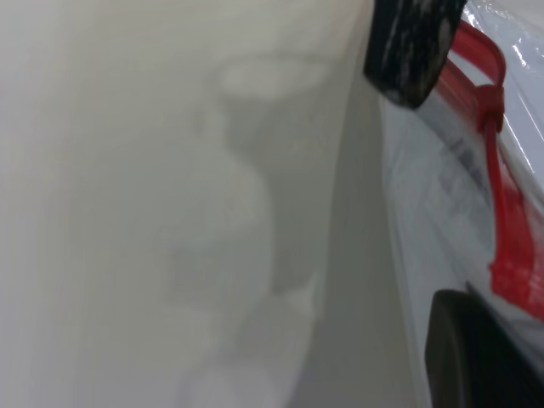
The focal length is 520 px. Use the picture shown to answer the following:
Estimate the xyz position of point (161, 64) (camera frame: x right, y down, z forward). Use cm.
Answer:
(-6.8, -8.6, 30.9)

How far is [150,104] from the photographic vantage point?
296mm

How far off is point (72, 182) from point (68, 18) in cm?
11.5

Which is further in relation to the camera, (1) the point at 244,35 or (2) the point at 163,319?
(1) the point at 244,35

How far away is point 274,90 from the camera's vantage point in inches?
11.96

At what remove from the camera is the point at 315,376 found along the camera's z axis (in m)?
0.235

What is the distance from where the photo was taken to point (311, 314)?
0.811ft

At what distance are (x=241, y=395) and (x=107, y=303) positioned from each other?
3.00 inches

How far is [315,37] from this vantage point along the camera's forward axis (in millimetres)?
323

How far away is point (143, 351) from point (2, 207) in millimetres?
105

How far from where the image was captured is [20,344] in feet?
0.778

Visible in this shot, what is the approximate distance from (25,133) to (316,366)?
0.646ft

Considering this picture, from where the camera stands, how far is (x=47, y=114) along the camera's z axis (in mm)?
291

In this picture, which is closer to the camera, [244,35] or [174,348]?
[174,348]

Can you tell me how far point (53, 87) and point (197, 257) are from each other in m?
0.134

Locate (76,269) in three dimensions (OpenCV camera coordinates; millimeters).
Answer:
(-97, 29, 253)

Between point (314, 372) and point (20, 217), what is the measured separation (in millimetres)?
163

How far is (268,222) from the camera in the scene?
0.877 feet

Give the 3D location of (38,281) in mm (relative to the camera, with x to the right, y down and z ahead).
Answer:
(-114, 34, 250)

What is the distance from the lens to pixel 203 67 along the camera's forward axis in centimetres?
30.9
